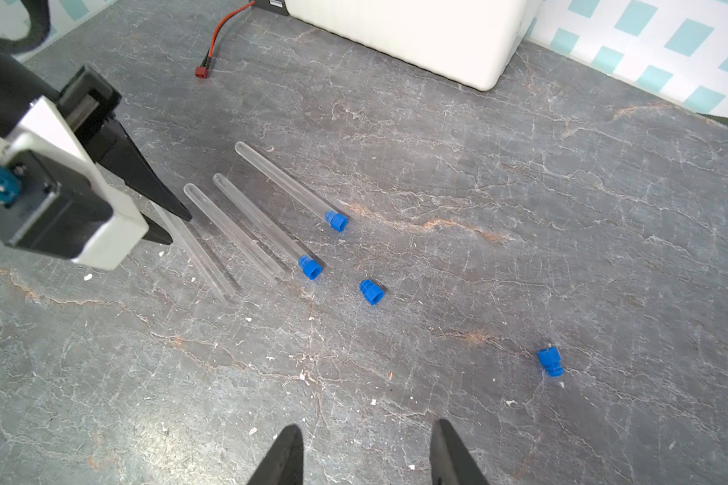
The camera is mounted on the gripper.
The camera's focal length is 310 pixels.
What's the approach-axis offset to the outermost bare tube from the fingertips? -> 22 cm
